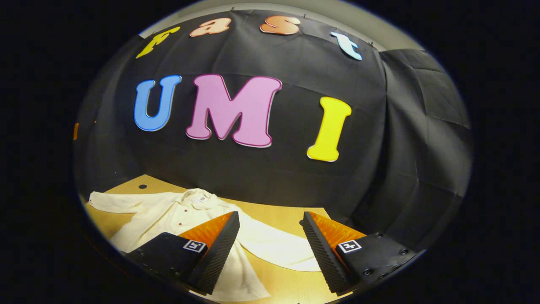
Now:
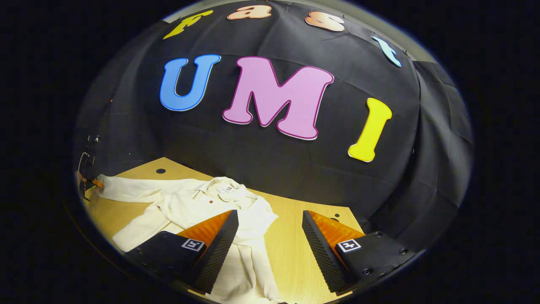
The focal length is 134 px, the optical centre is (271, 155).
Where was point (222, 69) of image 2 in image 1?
[183, 88]
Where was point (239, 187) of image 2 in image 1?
[211, 196]
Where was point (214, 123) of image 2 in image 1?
[181, 139]
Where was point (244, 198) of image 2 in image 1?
[215, 206]
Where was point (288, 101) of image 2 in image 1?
[240, 113]
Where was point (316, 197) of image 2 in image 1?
[286, 201]
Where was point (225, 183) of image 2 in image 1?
[198, 194]
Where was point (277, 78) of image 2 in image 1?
[228, 93]
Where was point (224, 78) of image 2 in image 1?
[186, 96]
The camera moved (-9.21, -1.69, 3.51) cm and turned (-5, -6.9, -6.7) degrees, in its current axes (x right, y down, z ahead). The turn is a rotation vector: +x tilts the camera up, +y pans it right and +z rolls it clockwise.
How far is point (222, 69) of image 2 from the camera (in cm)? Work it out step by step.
Match in image 1: (183, 88)
Lens distortion: too large to triangulate
Estimated depth ≈ 39.1 cm
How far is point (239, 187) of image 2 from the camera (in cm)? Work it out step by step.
Match in image 1: (211, 196)
Lens distortion: too large to triangulate
Estimated depth ≈ 55.5 cm
